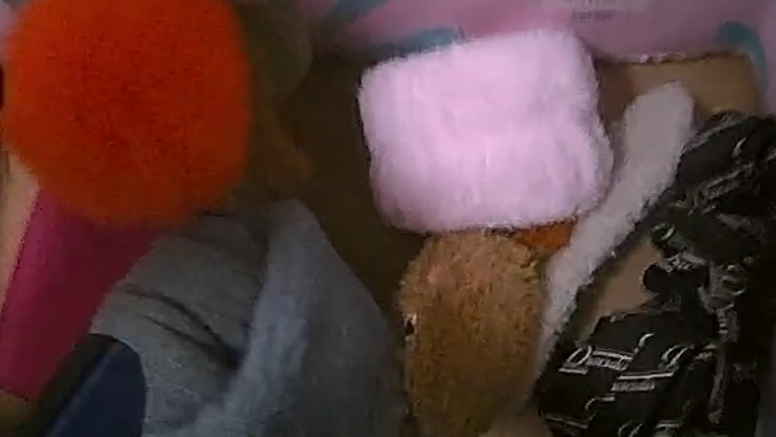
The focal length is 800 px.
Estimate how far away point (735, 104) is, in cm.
25.1
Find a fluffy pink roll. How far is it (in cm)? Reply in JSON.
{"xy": [485, 128], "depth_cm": 20.4}
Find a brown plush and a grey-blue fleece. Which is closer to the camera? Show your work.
Brown plush: pixel (467, 334), depth: about 20.4 cm
Grey-blue fleece: pixel (267, 388), depth: about 16.6 cm
Compare the depths: 16.6 < 20.4
Answer: grey-blue fleece
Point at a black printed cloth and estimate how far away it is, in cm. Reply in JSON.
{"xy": [679, 334], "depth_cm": 20.1}
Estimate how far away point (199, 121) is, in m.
0.193
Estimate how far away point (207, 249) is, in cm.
19.4
